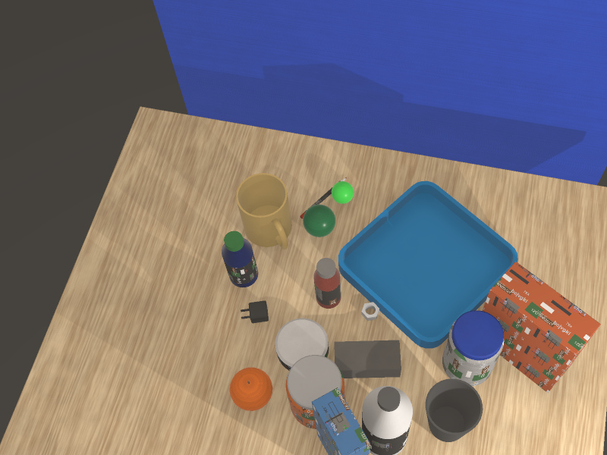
1. Roughly how far is the tray seen at [426, 262] from the jar seen at [473, 347] in the actual scene? [cm] Answer in JSON.
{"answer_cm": 24}
2. Distance of the tray seen at [426, 262] from the lens? [cm] Answer in JSON.
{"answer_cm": 137}
3. Is it the case that pixel [177, 258] lies farther from the camera than the jar seen at [473, 347]? Answer in JSON.
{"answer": true}
4. Under 56 cm from the camera, the can seen at [300, 341]? Answer in JSON.
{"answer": false}
